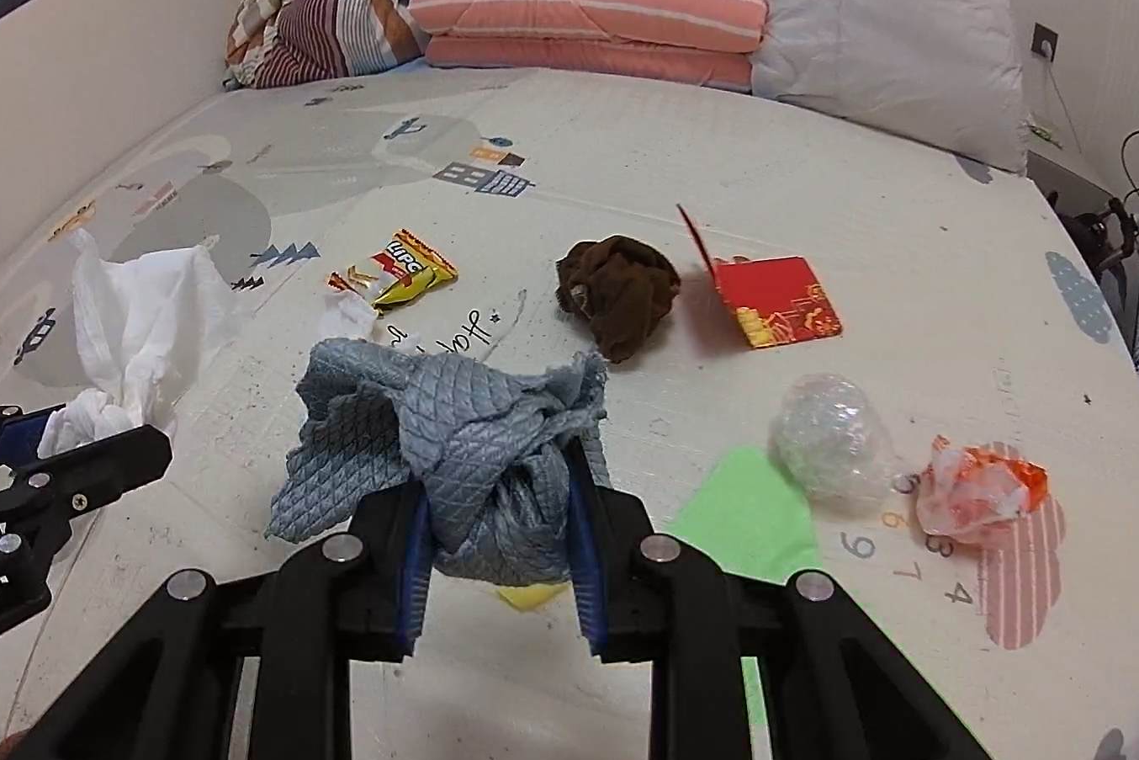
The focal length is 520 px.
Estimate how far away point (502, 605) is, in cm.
24.2
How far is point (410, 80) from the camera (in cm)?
84.1
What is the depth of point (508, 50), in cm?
79.3
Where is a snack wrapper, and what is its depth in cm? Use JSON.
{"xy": [408, 279], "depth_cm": 39.3}
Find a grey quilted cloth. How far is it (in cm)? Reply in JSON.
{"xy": [442, 430], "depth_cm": 9.5}
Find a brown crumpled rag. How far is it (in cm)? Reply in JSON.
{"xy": [618, 295], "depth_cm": 31.8}
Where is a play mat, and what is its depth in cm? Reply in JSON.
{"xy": [669, 161], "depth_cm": 53.3}
